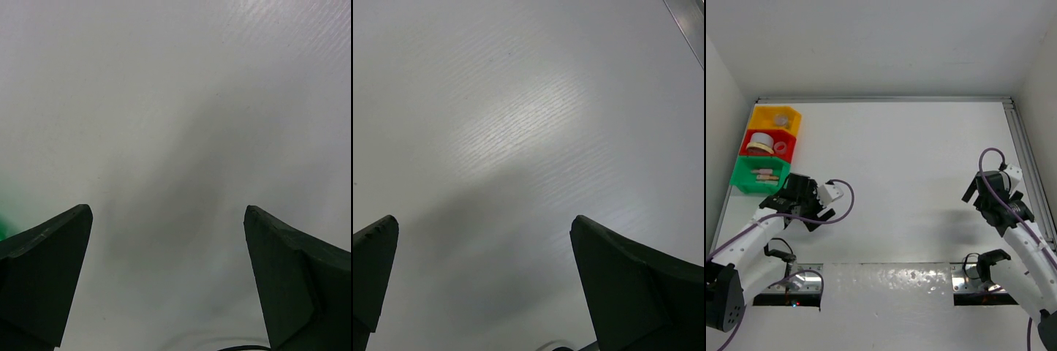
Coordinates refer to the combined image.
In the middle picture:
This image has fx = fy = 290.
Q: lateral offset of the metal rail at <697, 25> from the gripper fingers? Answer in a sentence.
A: The side-to-side move that centers the gripper on the metal rail at <697, 25> is 17.8 cm to the right.
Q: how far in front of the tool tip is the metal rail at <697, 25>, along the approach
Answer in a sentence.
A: For the fingertips to be even with the metal rail at <697, 25>, the arm must advance 16.8 cm.
